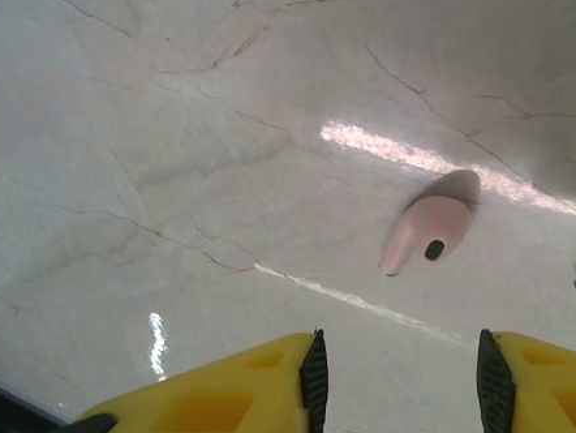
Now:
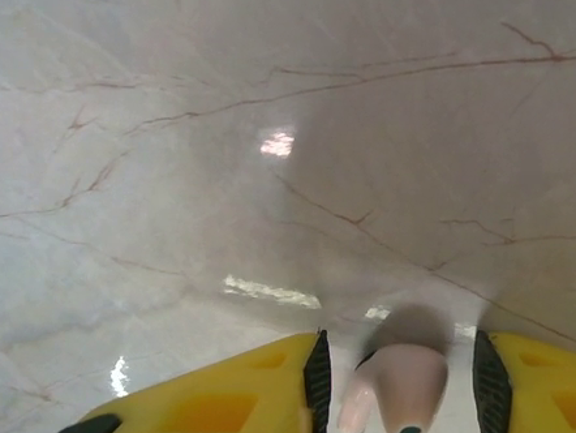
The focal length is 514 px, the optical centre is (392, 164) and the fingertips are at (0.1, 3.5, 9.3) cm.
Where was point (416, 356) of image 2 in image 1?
[448, 205]
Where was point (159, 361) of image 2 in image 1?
[251, 206]
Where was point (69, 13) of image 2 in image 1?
out of view
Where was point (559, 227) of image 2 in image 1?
[564, 107]
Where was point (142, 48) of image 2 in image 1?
out of view
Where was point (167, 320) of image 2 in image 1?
[266, 168]
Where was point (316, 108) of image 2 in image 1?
[405, 2]
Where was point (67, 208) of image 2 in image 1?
[214, 68]
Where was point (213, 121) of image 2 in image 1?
[332, 7]
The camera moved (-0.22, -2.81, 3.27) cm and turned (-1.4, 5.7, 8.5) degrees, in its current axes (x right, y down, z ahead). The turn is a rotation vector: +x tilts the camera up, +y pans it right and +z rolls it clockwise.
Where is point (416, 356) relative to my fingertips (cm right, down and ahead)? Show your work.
Same point in image 1: (448, 205)
Lens distortion: small
Corrected for the turn = (448, 205) rotated by (1.4, -5.7, -8.5) degrees = (401, 187)
Parallax in y = 187 - 356 = -169 px
Pixels from centre = 187 - 164 = 23 px
Depth = (focal length · move down - pixels from centre · move ahead) / parallax = (514 · (-2.81) - 23 · 3.27) / (-169) = (-1444.34 - 75.21) / (-169) = -1519.55 / (-169) = 9.0 cm
Right of the camera = (x - centre x) · depth / focal length = (416 - 392) · 9.0 / 514 = 0.4 cm
Down from the camera = (y - centre y) · depth / focal length = (356 - 164) · 9.0 / 514 = 3.4 cm
Offset = (right, down, depth) - fingertips = (0.4, 3.4, 9.0) - (0.1, 3.5, 9.3) = (0.3, -0.1, -0.3) cm
If I closed now, would that point be between the fingertips? yes
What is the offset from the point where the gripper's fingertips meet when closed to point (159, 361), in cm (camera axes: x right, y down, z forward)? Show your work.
Same point in image 1: (251, 206)
Lens distortion: small
Corrected for the turn = (251, 206) rotated by (1.4, -5.7, -8.5) degrees = (202, 219)
Parallax in y = 219 - 361 = -142 px
Pixels from centre = 219 - 164 = 55 px
Depth = (focal length · move down - pixels from centre · move ahead) / parallax = (514 · (-2.81) - 55 · 3.27) / (-142) = (-1444.34 - 179.85) / (-142) = -1624.19 / (-142) = 11.4 cm
Right of the camera = (x - centre x) · depth / focal length = (159 - 392) · 11.4 / 514 = -5.2 cm
Down from the camera = (y - centre y) · depth / focal length = (361 - 164) · 11.4 / 514 = 4.4 cm
Offset = (right, down, depth) - fingertips = (-5.2, 4.4, 11.4) - (0.1, 3.5, 9.3) = (-5.3, 0.9, 2.1) cm
If I closed now, would that point be between the fingertips? no
